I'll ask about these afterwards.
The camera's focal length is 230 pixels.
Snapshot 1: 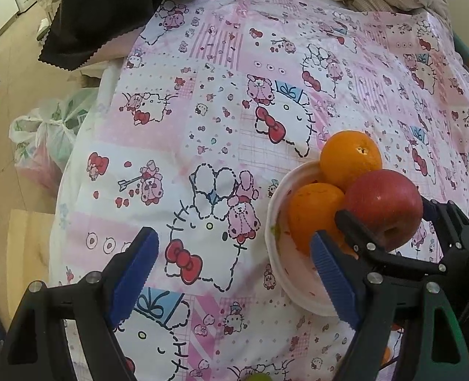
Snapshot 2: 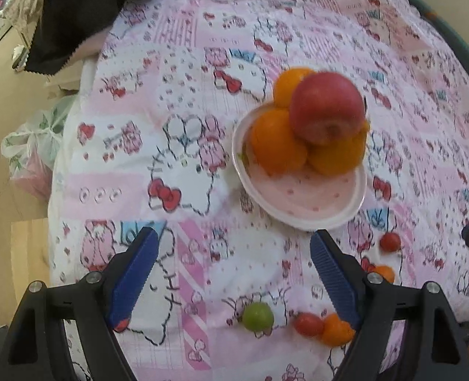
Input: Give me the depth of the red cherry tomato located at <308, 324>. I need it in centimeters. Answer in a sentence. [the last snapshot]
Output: I'd estimate 20.6 centimetres.
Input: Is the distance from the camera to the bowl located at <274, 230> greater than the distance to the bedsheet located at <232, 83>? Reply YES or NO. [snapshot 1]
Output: NO.
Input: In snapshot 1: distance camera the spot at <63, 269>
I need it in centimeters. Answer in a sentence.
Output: I'd estimate 18.7 centimetres.
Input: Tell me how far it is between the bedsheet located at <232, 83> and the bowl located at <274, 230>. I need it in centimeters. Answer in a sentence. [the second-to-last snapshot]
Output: The distance is about 21.9 centimetres.
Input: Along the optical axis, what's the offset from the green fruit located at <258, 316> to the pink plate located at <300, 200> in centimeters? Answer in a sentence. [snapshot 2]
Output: That's about 8.8 centimetres.
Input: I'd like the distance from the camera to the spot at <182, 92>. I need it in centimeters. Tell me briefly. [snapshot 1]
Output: About 28.5 centimetres from the camera.
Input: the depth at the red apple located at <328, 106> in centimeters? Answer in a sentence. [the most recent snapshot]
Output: It's roughly 18.0 centimetres from the lens.
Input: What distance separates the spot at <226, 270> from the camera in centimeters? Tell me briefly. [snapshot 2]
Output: About 23.6 centimetres from the camera.
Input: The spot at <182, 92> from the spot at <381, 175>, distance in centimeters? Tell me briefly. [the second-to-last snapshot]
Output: Looks like 26.1 centimetres.
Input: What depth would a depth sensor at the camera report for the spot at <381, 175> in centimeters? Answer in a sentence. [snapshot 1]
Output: Its depth is about 16.1 centimetres.
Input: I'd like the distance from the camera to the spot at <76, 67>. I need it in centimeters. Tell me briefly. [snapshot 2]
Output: Looks like 62.5 centimetres.
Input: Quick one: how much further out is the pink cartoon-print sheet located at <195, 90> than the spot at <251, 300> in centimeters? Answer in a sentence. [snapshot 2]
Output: It's 8.8 centimetres farther away.
